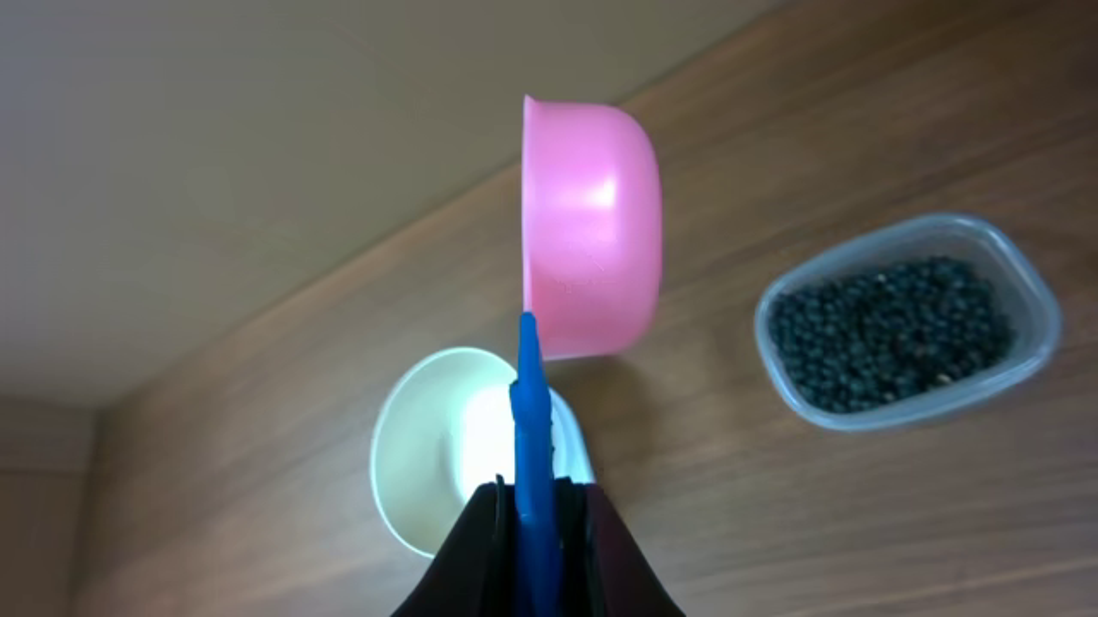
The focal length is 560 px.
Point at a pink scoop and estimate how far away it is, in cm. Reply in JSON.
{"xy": [592, 204], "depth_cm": 13.1}
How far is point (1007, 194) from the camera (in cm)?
41.0
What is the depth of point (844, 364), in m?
0.365
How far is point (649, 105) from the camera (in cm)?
59.0
